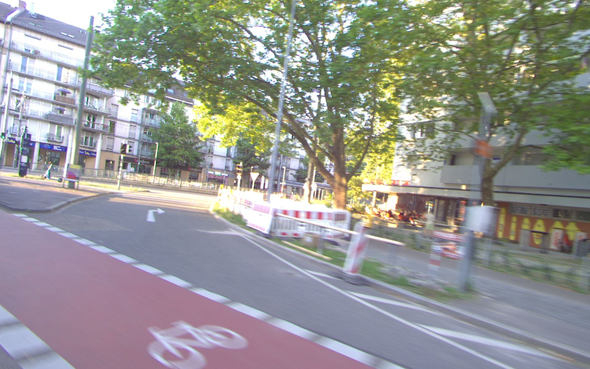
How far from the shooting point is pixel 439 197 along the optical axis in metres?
27.1

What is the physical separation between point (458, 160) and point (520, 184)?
6.00 m

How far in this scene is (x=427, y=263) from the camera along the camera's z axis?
9.71 metres

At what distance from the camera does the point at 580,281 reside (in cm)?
918

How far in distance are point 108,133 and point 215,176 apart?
20.7m

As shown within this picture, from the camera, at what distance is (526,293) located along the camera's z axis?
22.8ft

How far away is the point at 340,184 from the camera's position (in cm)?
2044

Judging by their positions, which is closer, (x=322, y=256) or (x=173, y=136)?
(x=322, y=256)

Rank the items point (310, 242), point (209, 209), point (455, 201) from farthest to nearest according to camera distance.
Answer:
point (455, 201) → point (209, 209) → point (310, 242)

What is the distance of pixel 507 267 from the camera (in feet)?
32.2

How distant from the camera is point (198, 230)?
10.5 meters

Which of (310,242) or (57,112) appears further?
(57,112)

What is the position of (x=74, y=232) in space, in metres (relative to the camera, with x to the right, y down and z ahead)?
(-4.99, 1.06, 7.36)

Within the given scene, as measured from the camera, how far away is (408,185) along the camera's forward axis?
27436mm

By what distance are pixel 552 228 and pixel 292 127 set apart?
18.3 metres

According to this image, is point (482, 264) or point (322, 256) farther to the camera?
point (482, 264)

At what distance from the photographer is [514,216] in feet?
72.7

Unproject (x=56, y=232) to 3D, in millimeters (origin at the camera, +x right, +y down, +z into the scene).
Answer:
(-5174, 1022, 7073)

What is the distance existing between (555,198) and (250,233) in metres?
18.8

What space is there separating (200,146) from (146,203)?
4944cm

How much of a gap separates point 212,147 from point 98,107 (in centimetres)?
2053

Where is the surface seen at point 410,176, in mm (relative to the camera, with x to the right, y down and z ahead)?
(10652, -734, 29654)

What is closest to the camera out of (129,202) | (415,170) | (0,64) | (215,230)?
(215,230)
